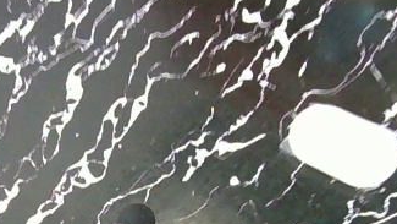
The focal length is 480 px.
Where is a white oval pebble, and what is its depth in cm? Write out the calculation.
Pixel: (344, 147)
Opposite edges: (291, 124), (396, 168)
Span in the image = √((396 - 291)² + (168 - 124)²) = 114 px
Actual span ≈ 6.9 cm
Distance from the camera = focal length × actual span / span in the image = 480 × 6.9 / 114 = 29.1 cm
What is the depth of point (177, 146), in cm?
35.2
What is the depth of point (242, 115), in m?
0.343
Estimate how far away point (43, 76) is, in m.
0.412
